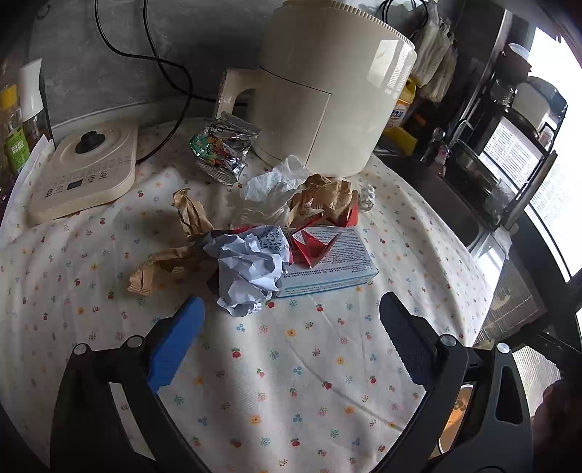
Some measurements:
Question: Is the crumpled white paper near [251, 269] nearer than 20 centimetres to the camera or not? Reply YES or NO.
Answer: YES

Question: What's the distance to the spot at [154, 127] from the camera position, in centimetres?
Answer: 31.1 centimetres

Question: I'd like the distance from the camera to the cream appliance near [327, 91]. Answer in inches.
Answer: 8.7 inches

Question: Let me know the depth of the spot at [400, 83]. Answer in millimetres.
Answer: 239 millimetres

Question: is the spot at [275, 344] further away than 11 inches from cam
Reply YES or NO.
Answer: NO

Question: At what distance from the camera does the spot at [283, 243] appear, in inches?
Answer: 6.6 inches

